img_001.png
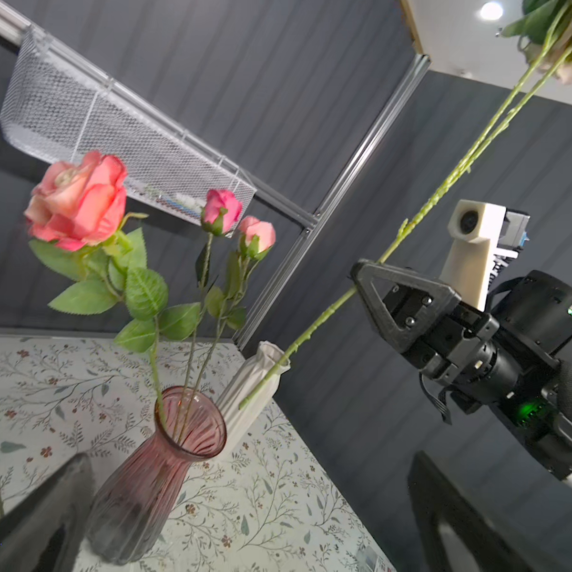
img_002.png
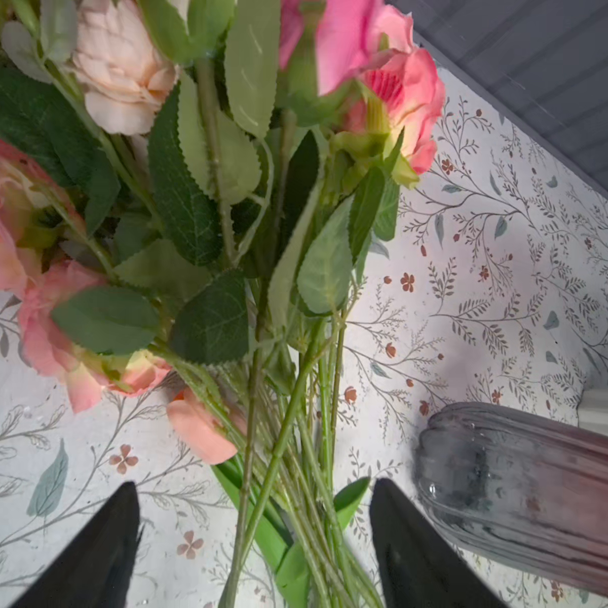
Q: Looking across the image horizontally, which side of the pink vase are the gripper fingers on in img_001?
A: right
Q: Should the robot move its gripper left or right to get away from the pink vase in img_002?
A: left
